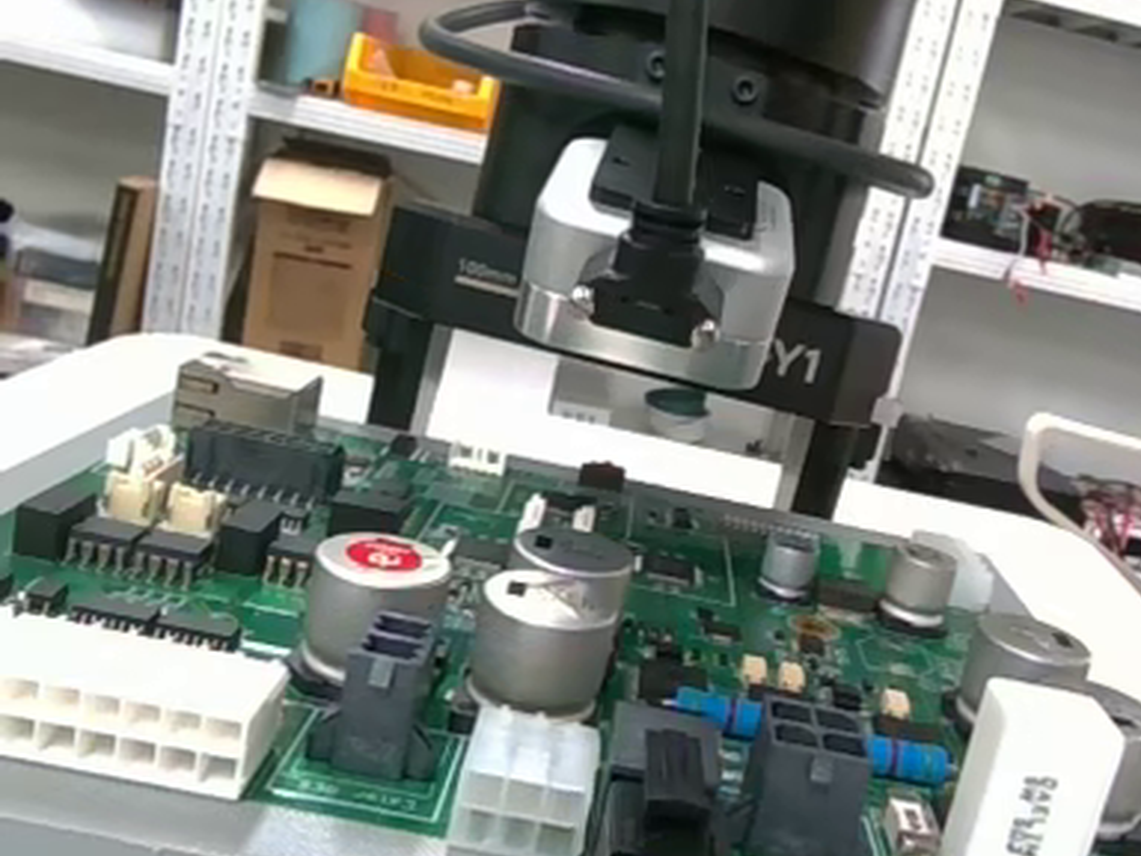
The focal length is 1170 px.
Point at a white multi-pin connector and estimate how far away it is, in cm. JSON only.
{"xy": [135, 711], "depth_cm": 12.7}
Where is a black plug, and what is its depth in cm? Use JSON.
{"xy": [675, 818], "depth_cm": 12.1}
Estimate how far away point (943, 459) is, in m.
2.661
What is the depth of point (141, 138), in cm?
256.2
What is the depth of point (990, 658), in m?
0.181
